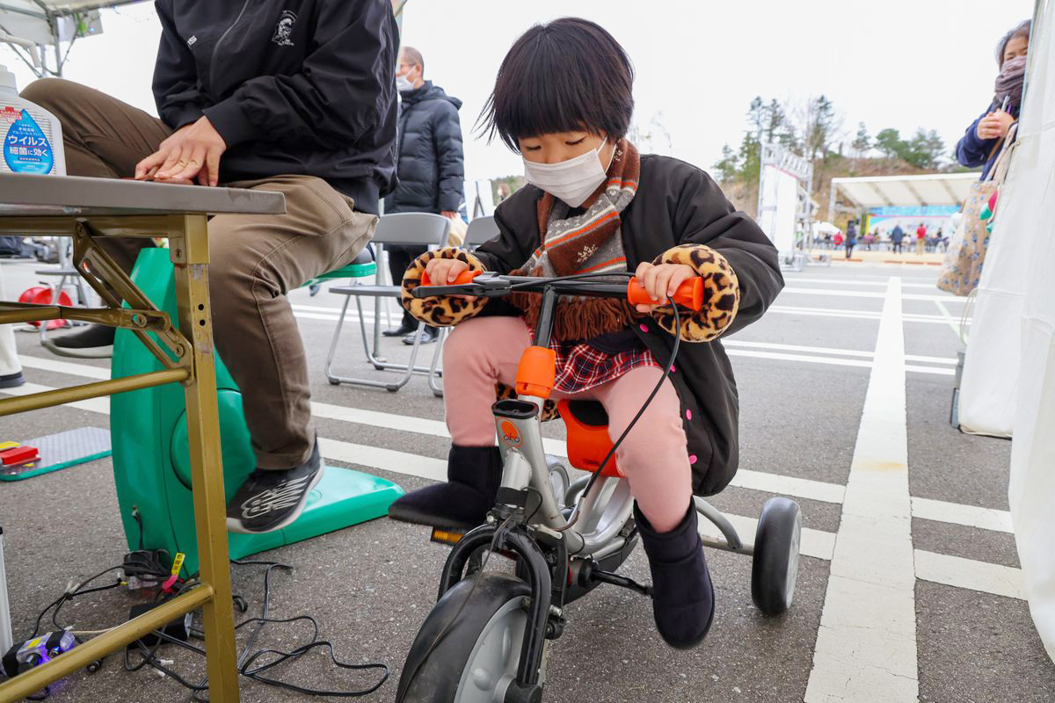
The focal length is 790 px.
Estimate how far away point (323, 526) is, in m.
1.590
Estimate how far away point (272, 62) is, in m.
1.415
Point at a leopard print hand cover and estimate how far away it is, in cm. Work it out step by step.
Pixel: (712, 294)
Edges: (702, 244), (703, 341)
Size in pixels = sqrt((703 - 702)^2 + (341 - 244)^2) = 97 px
Real size: about 11.5 cm
Distance from the camera = focal length * real size / size in pixels = 790 * 11.5 / 97 = 93.7 cm
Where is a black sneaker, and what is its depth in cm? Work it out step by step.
Pixel: (272, 497)
Edges: (227, 528), (322, 465)
Size in pixels = sqrt((322 - 227)^2 + (528 - 465)^2) = 114 px
Real size: about 19.1 cm
Distance from the camera = focal length * real size / size in pixels = 790 * 19.1 / 114 = 132.4 cm
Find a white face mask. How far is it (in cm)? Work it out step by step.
Pixel: (569, 176)
Edges: (524, 179), (607, 170)
Size in pixels = sqrt((607 - 524)^2 + (179 - 170)^2) = 83 px
Real size: about 11.6 cm
Distance from the camera = focal length * real size / size in pixels = 790 * 11.6 / 83 = 110.4 cm
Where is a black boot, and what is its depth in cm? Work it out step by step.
Pixel: (679, 581)
Edges: (635, 505), (690, 646)
Size in pixels = sqrt((690 - 635)^2 + (646 - 505)^2) = 151 px
Real size: about 20.1 cm
Distance from the camera = focal length * real size / size in pixels = 790 * 20.1 / 151 = 105.2 cm
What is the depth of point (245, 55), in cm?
139.0
